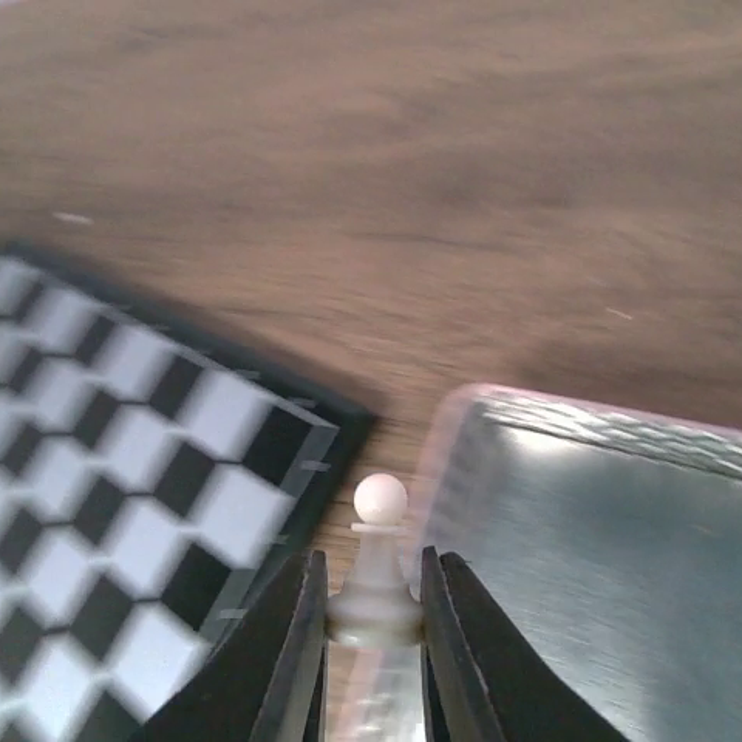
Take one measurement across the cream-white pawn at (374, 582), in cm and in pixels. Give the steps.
Actual span: about 2.5 cm
Endpoints: (374, 475), (374, 646)
Apparent span = 646 - 475 = 171 px
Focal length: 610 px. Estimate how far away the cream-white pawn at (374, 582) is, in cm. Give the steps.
Depth = focal length * actual span / apparent span = 610 * 2.5 / 171 = 8.9 cm
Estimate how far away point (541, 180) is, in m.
0.269
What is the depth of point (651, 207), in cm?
24.6
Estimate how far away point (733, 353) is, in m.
0.214
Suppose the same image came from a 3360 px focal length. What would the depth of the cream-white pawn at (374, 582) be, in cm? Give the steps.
Depth = focal length * actual span / apparent span = 3360 * 2.5 / 171 = 49.1 cm
